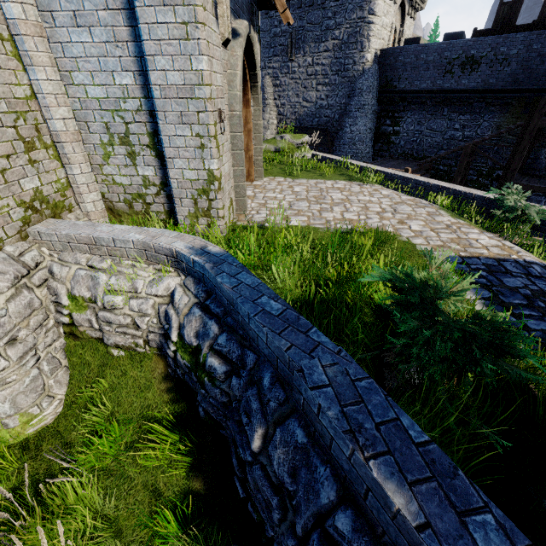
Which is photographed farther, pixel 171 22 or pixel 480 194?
pixel 480 194

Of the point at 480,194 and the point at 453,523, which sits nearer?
the point at 453,523

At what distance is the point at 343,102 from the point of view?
21.6 m

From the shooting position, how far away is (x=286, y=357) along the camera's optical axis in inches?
95.7

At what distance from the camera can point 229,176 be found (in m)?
5.91

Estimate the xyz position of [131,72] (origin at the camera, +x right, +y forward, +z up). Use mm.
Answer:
(-2360, 4562, 3343)

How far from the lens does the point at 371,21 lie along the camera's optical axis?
18422mm

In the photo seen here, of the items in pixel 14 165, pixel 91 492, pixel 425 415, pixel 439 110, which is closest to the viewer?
pixel 425 415

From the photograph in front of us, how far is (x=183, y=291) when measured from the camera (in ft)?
13.1

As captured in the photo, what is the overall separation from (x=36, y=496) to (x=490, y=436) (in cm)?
541

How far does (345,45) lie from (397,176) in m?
15.5

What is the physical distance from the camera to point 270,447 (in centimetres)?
243

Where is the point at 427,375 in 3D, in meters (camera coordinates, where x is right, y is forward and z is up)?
(1.47, 2.60, -0.98)

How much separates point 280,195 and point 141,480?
7181mm

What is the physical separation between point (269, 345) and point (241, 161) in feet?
16.3

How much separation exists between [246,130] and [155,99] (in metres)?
4.71

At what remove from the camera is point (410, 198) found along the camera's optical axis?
8.19m

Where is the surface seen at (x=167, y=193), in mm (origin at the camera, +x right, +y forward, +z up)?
(-2174, 5633, 1646)

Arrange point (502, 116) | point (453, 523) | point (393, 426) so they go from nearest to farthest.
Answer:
point (453, 523)
point (393, 426)
point (502, 116)

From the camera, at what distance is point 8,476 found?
12.6ft

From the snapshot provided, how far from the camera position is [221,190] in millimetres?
5375

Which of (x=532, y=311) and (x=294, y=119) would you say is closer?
(x=532, y=311)

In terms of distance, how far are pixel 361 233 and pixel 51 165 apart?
624 centimetres
